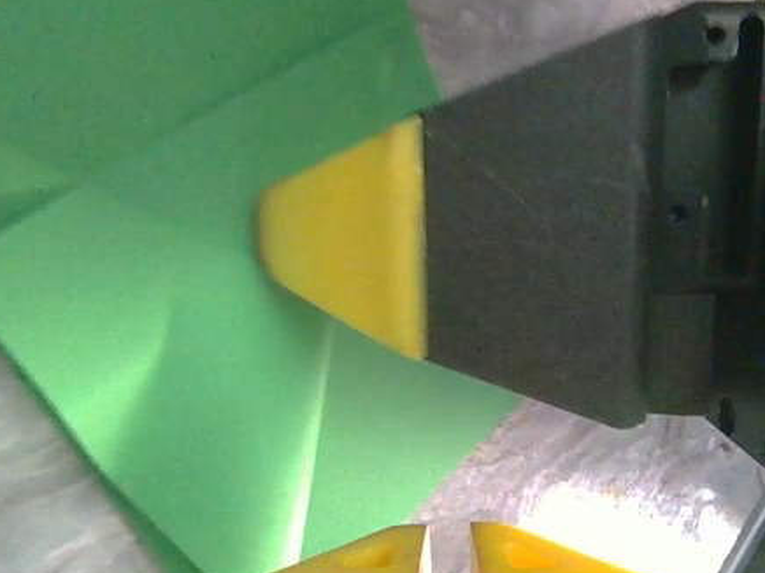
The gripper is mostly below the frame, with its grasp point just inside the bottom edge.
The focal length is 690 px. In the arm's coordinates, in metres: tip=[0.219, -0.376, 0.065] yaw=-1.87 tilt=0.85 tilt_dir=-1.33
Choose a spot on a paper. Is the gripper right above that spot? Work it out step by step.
Paper: pixel (106, 60)
Spot straight below the gripper: (261, 479)
Error right in the picture ≈ -0.027 m
Error up in the picture ≈ 0.071 m
Picture right, in the arm's axes = (cos(yaw), sin(yaw)) = (cos(-1.87), sin(-1.87)) = (-0.295, -0.956)
Picture up, in the arm's axes = (-sin(yaw), cos(yaw)) = (0.956, -0.295)
Move = error right × picture right + error up × picture up = -0.027 × (-0.295, -0.956) + 0.071 × (0.956, -0.295) = (0.076, 0.005) m
Target = tip + move = (0.219, -0.376) + (0.076, 0.005) = (0.295, -0.371) m
Length of the move = √(0.076² + 0.005²) = 0.076 m
Lined up (within 0.02 m)? 0.076 ≥ 0.02, so no
